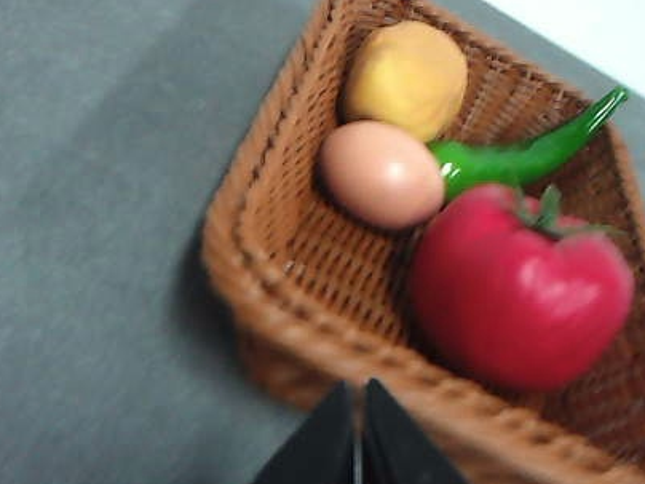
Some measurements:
(1) The yellow rounded fruit left of the gripper? Write 1 for yes and 0 for no.
Solution: 0
(2) Which side of the fingers is the glossy red tomato on, and how far over?
Solution: That's 56 millimetres to the right.
(3) whats the distance gripper tips -> the green pepper
Solution: roughly 301 millimetres
(4) how far left or right do the fingers have to go to be in line with the pale egg
Solution: Approximately 8 millimetres to the right.
(5) Approach-axis distance from fingertips to the pale egg, please.
Solution: The pale egg is 194 millimetres ahead.
(6) The glossy red tomato: still ahead of the fingertips after they advance 300 millimetres in the direction they face? Write 1 for yes and 0 for no.
Solution: 0
